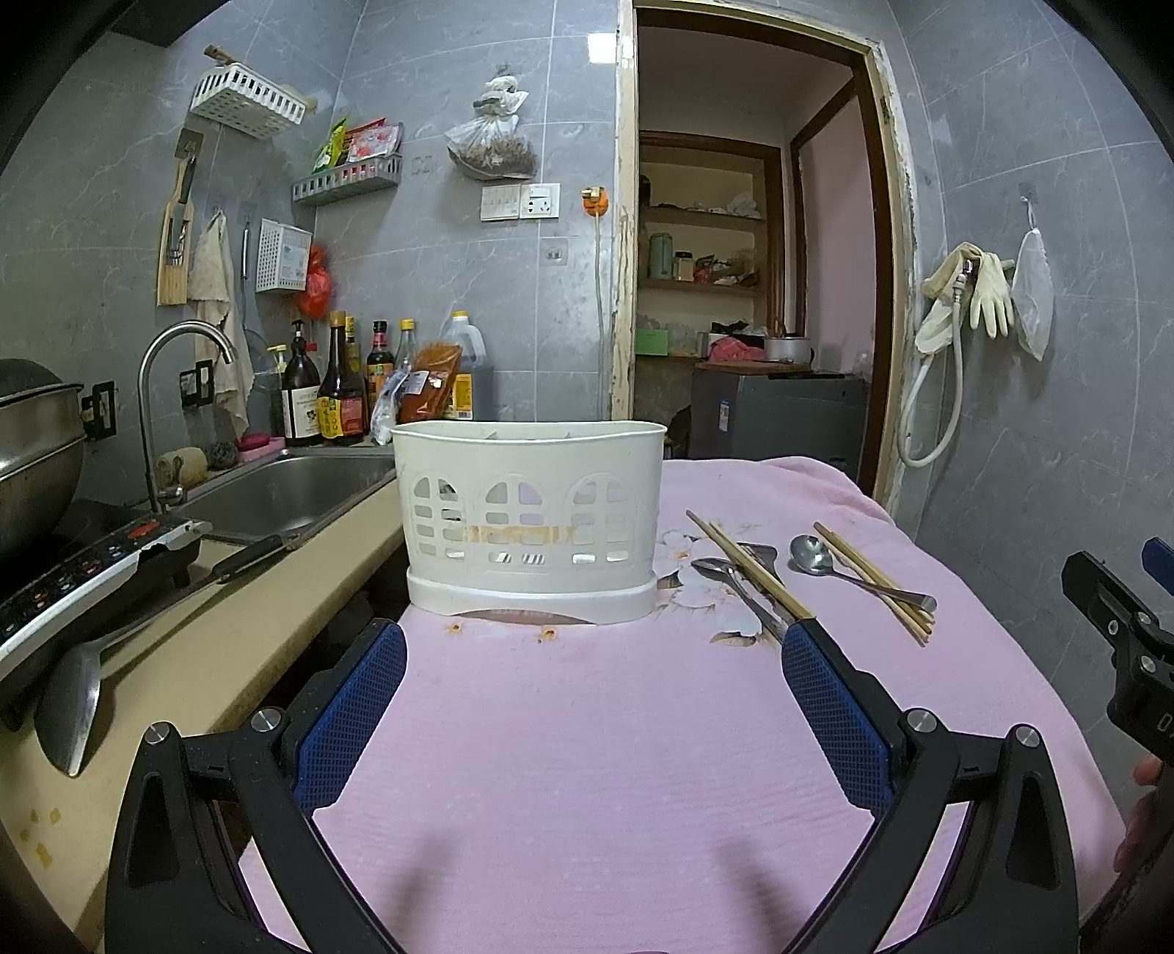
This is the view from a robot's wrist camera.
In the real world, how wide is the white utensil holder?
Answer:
around 17.6 centimetres
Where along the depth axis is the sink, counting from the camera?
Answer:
around 71.1 centimetres
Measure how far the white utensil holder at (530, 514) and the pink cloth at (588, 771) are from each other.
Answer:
around 15.5 centimetres
